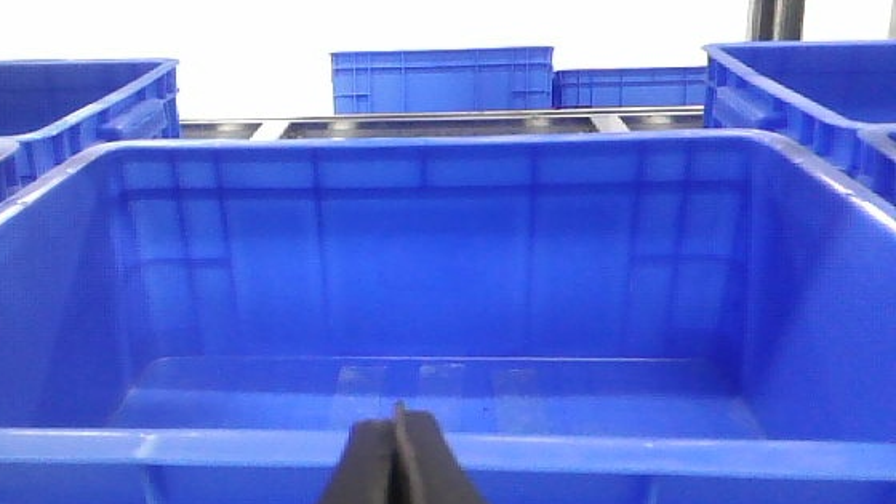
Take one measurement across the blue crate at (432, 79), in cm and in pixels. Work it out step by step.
True size ~ 42.2 cm
Opposite edges: (333, 83), (551, 77)
Size in the image = sqrt((551 - 333)**2 + (83 - 77)**2) = 218 px
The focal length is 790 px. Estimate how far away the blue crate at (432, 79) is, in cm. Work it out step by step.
Depth = focal length * true size / size in the image = 790 * 42.2 / 218 = 152.9 cm
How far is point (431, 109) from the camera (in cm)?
154.7
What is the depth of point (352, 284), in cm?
53.8
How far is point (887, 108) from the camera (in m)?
0.788
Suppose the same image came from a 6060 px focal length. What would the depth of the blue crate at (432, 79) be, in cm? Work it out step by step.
Depth = focal length * true size / size in the image = 6060 * 42.2 / 218 = 1173.1 cm
